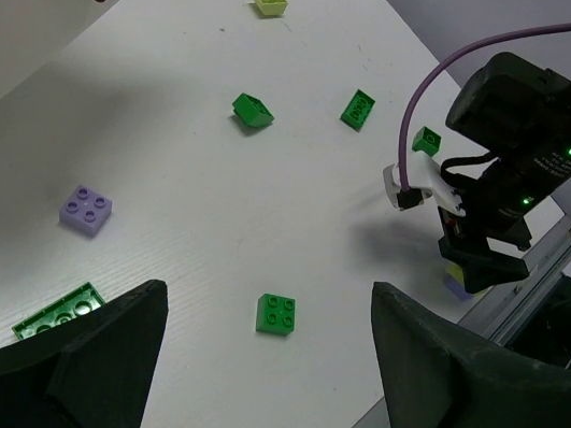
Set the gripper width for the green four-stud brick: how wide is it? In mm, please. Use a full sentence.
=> The span of the green four-stud brick from edge to edge is 35mm.
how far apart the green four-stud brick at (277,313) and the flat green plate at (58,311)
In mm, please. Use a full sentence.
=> The 3D distance between the green four-stud brick and the flat green plate comes to 184mm.
